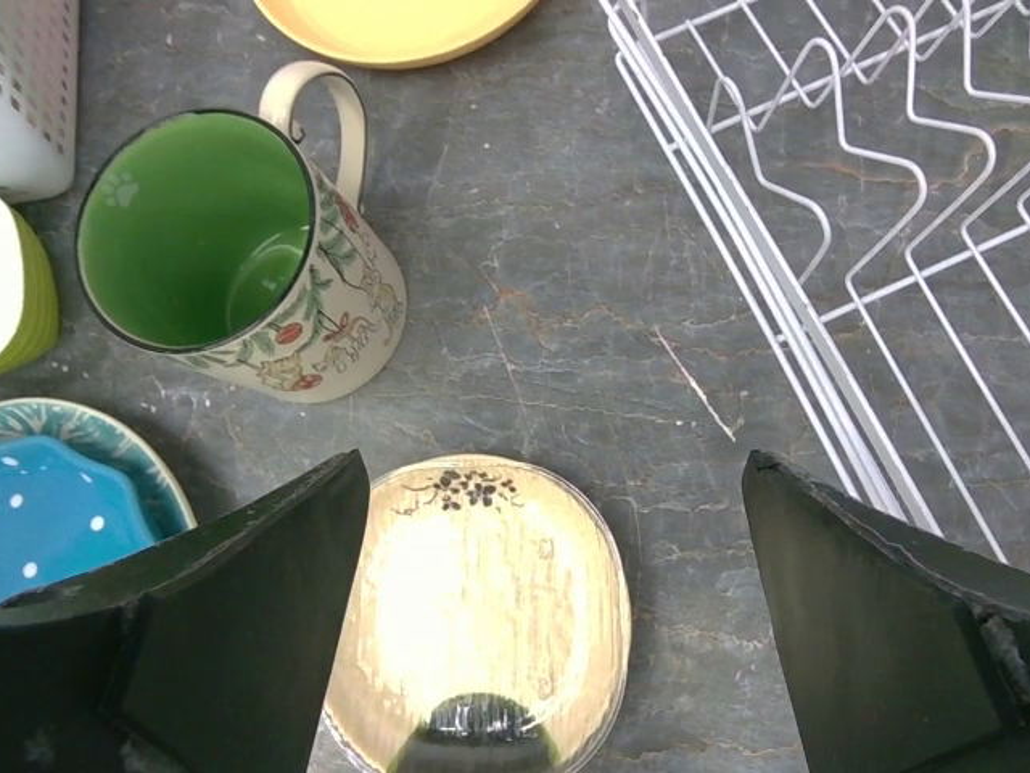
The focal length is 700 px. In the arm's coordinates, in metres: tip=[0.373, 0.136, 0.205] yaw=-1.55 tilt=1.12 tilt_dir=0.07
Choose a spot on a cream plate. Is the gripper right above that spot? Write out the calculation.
Cream plate: at (486, 628)
Spot straight below the gripper: (596, 511)
Offset right in the image ≈ -0.054 m
Offset up in the image ≈ -0.053 m
Image right, in the arm's axes = (cos(yaw), sin(yaw)) = (cos(-1.55), sin(-1.55)) = (0.021, -1.000)
Image up, in the arm's axes = (-sin(yaw), cos(yaw)) = (1.000, 0.021)
Move = offset right × image right + offset up × image up = -0.054 × (0.021, -1.000) + (-0.053) × (1.000, 0.021) = (-0.054, 0.053) m
Target = tip + move = (0.373, 0.136) + (-0.054, 0.053) = (0.319, 0.189) m
Length of the move = √((-0.054)² + 0.053²) = 0.076 m
Lined up (within 0.02 m)? 0.076 ≥ 0.02, so no
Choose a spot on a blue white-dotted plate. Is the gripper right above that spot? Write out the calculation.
Blue white-dotted plate: at (12, 514)
Spot straight below the gripper: (596, 511)
Offset right in the image ≈ -0.291 m
Offset up in the image ≈ 0.001 m
Image right, in the arm's axes = (cos(yaw), sin(yaw)) = (cos(-1.55), sin(-1.55)) = (0.021, -1.000)
Image up, in the arm's axes = (-sin(yaw), cos(yaw)) = (1.000, 0.021)
Move = offset right × image right + offset up × image up = -0.291 × (0.021, -1.000) + 0.001 × (1.000, 0.021) = (-0.005, 0.291) m
Target = tip + move = (0.373, 0.136) + (-0.005, 0.291) = (0.368, 0.427) m
Length of the move = √((-0.005)² + 0.291²) = 0.291 m
Lined up (within 0.02 m)? 0.291 ≥ 0.02, so no
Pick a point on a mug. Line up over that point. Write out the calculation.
Mug: at (235, 264)
Spot straight below the gripper: (596, 511)
Offset right in the image ≈ -0.184 m
Offset up in the image ≈ 0.127 m
Image right, in the arm's axes = (cos(yaw), sin(yaw)) = (cos(-1.55), sin(-1.55)) = (0.021, -1.000)
Image up, in the arm's axes = (-sin(yaw), cos(yaw)) = (1.000, 0.021)
Move = offset right × image right + offset up × image up = -0.184 × (0.021, -1.000) + 0.127 × (1.000, 0.021) = (0.123, 0.187) m
Target = tip + move = (0.373, 0.136) + (0.123, 0.187) = (0.496, 0.323) m
Length of the move = √(0.123² + 0.187²) = 0.224 m
Lined up before the move (within 0.02 m)? 0.224 ≥ 0.02, so no
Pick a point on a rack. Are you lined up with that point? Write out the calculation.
Rack: at (974, 234)
Spot straight below the gripper: (596, 511)
Offset right in the image ≈ 0.189 m
Offset up in the image ≈ 0.135 m
Image right, in the arm's axes = (cos(yaw), sin(yaw)) = (cos(-1.55), sin(-1.55)) = (0.021, -1.000)
Image up, in the arm's axes = (-sin(yaw), cos(yaw)) = (1.000, 0.021)
Move = offset right × image right + offset up × image up = 0.189 × (0.021, -1.000) + 0.135 × (1.000, 0.021) = (0.139, -0.186) m
Target = tip + move = (0.373, 0.136) + (0.139, -0.186) = (0.512, -0.050) m
Length of the move = √(0.139² + (-0.186)²) = 0.232 m
Lined up (within 0.02 m)? 0.232 ≥ 0.02, so no
